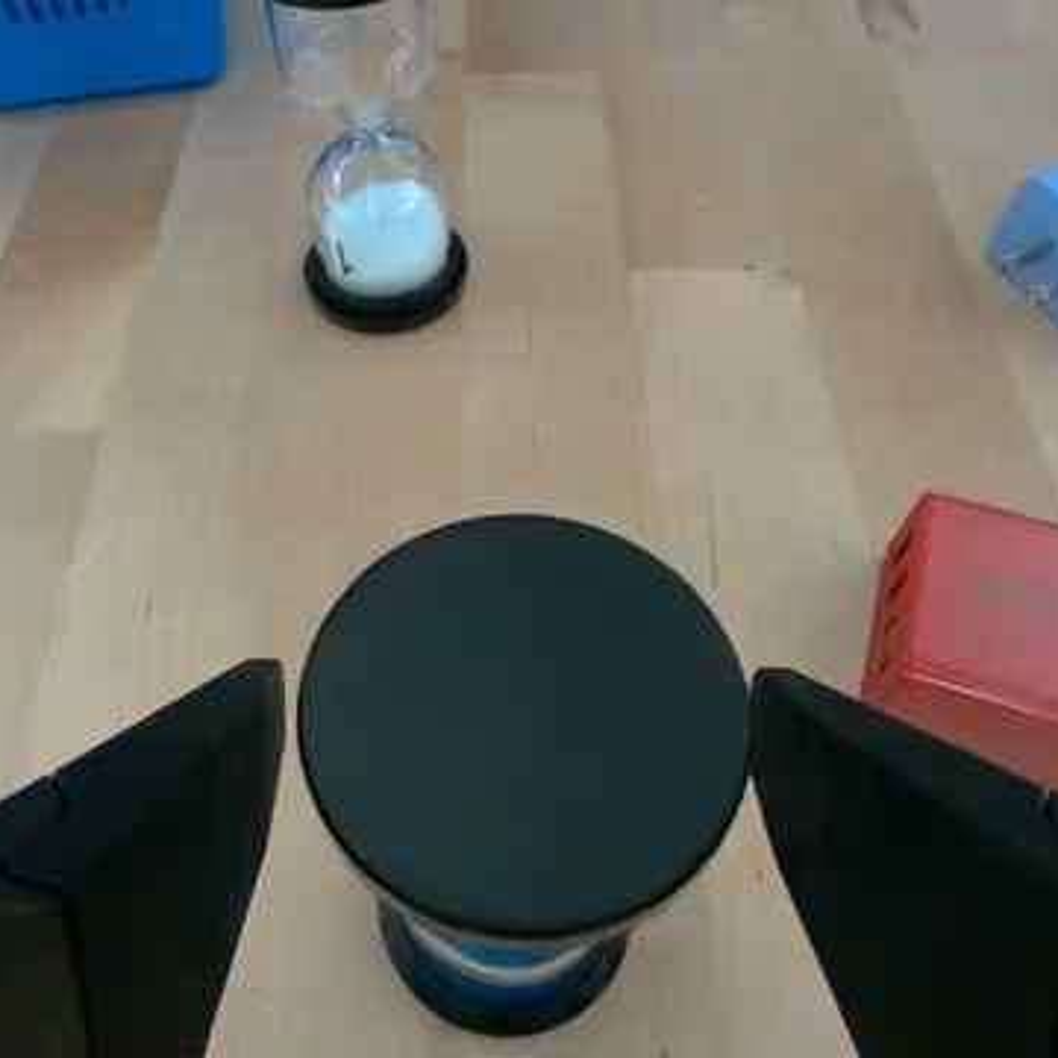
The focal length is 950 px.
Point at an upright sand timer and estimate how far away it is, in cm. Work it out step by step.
Pixel: (524, 747)
Edge pixels: (341, 854), (736, 657)
Span in the image = sqrt((736 - 341)**2 + (854 - 657)**2) = 441 px
Actual span ~ 4.8 cm
Distance from the camera = focal length * actual span / span in the image = 950 * 4.8 / 441 = 10.3 cm
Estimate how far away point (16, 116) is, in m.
0.329
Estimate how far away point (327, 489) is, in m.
0.234
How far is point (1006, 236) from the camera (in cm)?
25.7
